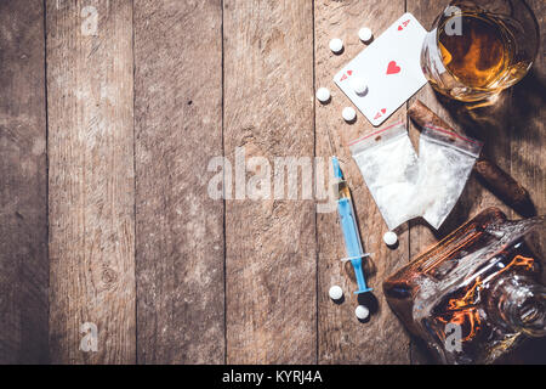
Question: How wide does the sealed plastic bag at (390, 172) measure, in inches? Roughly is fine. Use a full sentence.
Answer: The span of the sealed plastic bag at (390, 172) from edge to edge is 2 in.

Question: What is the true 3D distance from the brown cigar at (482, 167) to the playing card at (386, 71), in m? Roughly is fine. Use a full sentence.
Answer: In the real scene, the brown cigar at (482, 167) and the playing card at (386, 71) are separated by 0.12 m, point to point.

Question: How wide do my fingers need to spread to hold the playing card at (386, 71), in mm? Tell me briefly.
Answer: The playing card at (386, 71) has a width of 60 mm.

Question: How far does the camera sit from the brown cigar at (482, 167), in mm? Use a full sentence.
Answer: The camera sees the brown cigar at (482, 167) at a depth of 454 mm.

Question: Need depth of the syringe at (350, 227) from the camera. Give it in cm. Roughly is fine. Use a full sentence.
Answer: Relative to the camera, the syringe at (350, 227) sits at a depth of 46 cm.

